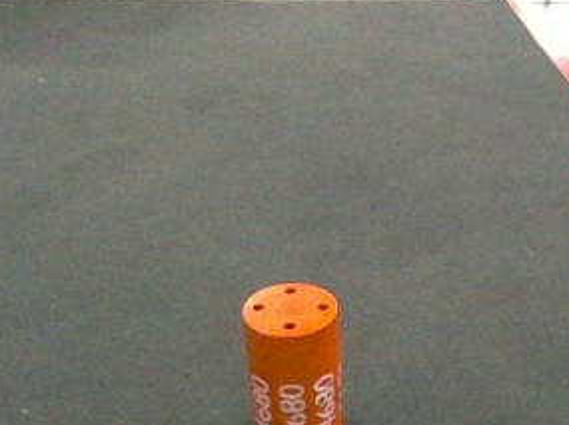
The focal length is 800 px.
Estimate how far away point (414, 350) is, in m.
0.477
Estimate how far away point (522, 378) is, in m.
0.454
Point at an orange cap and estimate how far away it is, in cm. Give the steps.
Location: (292, 370)
Opposite edges: (248, 374), (342, 369)
Span in the image = √((342 - 248)² + (374 - 369)²) = 94 px
Physical span ≈ 4.4 cm
Distance from the camera = focal length × physical span / span in the image = 800 × 4.4 / 94 = 37.4 cm
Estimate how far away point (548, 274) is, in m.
0.565
